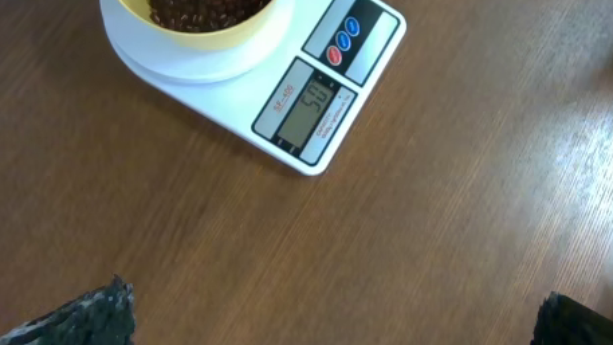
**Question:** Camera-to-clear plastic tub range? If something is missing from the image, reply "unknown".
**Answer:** unknown

**Question:** The display — depth? If something is missing from the image, reply "unknown".
**Answer:** 0.328 metres.

**Question:** Quick check: how far is pixel (154, 94) from pixel (340, 254)?
**Answer:** 0.191 metres.

**Question:** I'm checking: pixel (181, 129) further than 0.2 metres from the camera? Return a boolean.
**Answer:** True

